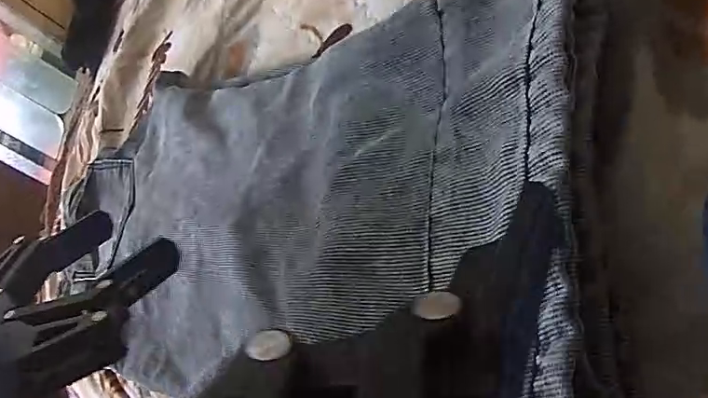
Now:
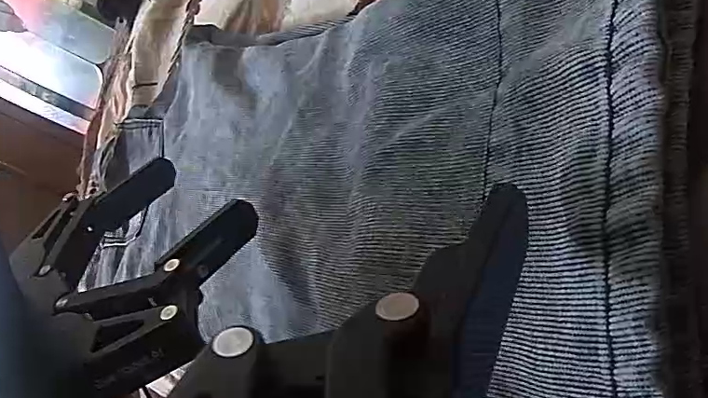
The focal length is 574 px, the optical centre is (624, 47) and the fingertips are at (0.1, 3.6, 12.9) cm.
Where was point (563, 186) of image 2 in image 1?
[493, 177]
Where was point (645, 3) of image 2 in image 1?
[555, 24]
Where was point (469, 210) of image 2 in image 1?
[418, 208]
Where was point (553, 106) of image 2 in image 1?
[486, 115]
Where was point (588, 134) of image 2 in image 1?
[512, 132]
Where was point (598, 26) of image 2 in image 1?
[520, 47]
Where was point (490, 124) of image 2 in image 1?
[436, 136]
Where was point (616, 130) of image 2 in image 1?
[532, 124]
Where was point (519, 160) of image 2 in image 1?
[458, 162]
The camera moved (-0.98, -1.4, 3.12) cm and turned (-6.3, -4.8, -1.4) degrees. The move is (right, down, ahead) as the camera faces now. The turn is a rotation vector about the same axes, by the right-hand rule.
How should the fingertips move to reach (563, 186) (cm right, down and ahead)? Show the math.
Same point in image 1: (493, 177)
Lens distortion: small
Without the rotation = (493, 177) rotated by (6.3, 4.8, 1.4) degrees = (542, 108)
Parallax in y = 108 − 186 = -78 px
Pixels from centre = 108 − 47 = 61 px
Depth = (focal length × move down − pixels from centre × move ahead) ÷ parallax = (574 × (-1.4) − 61 × 3.12) ÷ (-78) = (-803.6 − 190.32) ÷ (-78) = -993.92 ÷ (-78) = 12.7 cm
Right of the camera = (x − centre x) × depth ÷ focal length = (563 − 624) × 12.7 ÷ 574 = -1.3 cm
Down from the camera = (y − centre y) × depth ÷ focal length = (186 − 47) × 12.7 ÷ 574 = 3.1 cm
From the fingertips = (right, down, depth) − fingertips = (-1.3, 3.1, 12.7) − (0.1, 3.6, 12.9) = (-1.4, -0.5, -0.2) cm
Between the fingers? yes
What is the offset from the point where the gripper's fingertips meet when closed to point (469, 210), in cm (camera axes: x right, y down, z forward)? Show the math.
Same point in image 1: (418, 208)
Lens distortion: noticeable, but triangulation still works here
Without the rotation = (418, 208) rotated by (6.3, 4.8, 1.4) degrees = (472, 134)
Parallax in y = 134 − 210 = -76 px
Pixels from centre = 134 − 47 = 87 px
Depth = (focal length × move down − pixels from centre × move ahead) ÷ parallax = (574 × (-1.4) − 87 × 3.12) ÷ (-76) = (-803.6 − 271.44) ÷ (-76) = -1075.04 ÷ (-76) = 14.1 cm
Right of the camera ≈ -4.1 cm
Down from the camera ≈ 4.2 cm
From the fingertips = (right, down, depth) − fingertips = (-4.1, 4.2, 14.1) − (0.1, 3.6, 12.9) = (-4.2, 0.6, 1.2) cm
Between the fingers? maybe
